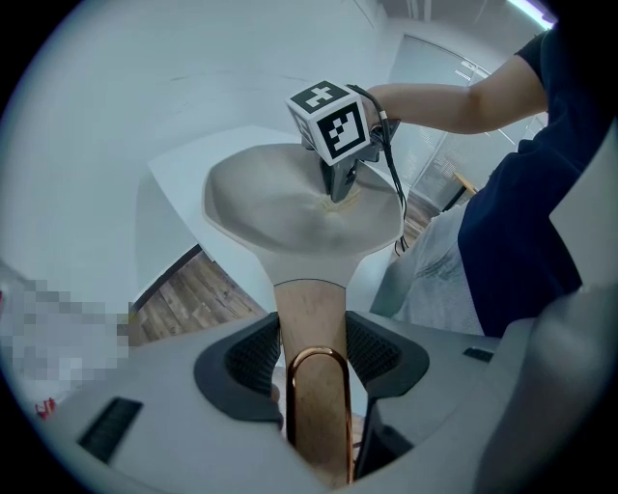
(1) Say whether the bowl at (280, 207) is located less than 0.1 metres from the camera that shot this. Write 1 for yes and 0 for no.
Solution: 0
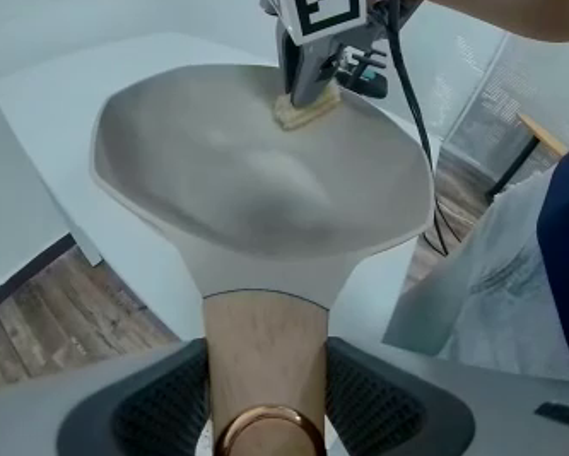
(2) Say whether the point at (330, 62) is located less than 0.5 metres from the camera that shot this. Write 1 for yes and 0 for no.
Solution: 1
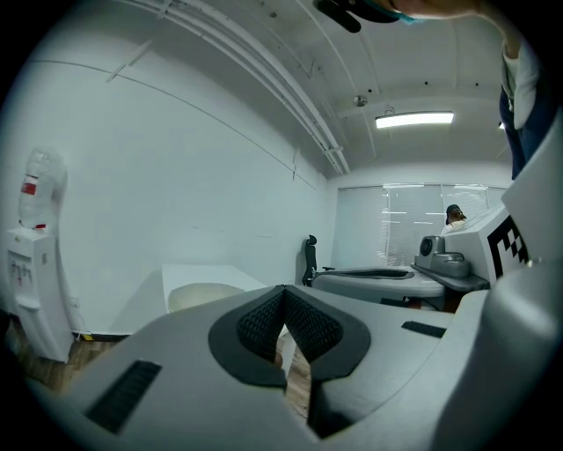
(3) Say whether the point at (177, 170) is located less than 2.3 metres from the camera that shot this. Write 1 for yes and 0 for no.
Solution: 1
